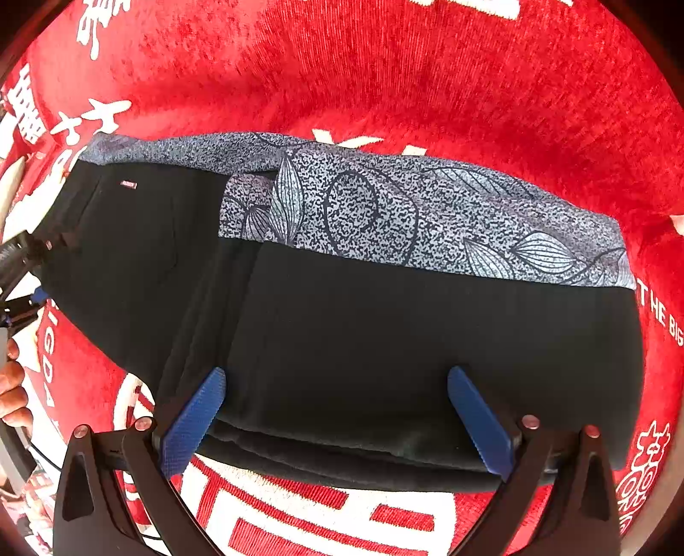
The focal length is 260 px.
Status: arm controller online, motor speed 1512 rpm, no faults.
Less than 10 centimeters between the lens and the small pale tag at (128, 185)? no
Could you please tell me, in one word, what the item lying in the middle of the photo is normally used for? Wearing
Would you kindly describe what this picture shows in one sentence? A folded black garment with a grey leaf-patterned band lies on red fabric with white characters, with two blue-padded gripper jaws in front of it.
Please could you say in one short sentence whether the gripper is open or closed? The gripper is open.
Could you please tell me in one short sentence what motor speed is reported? The reported motor speed is 1512 rpm.
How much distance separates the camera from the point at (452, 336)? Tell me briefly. Close to 11.9 centimeters.
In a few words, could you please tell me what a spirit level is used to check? Whether a surface is level
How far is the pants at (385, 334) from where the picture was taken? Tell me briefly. Around 12.1 centimeters.
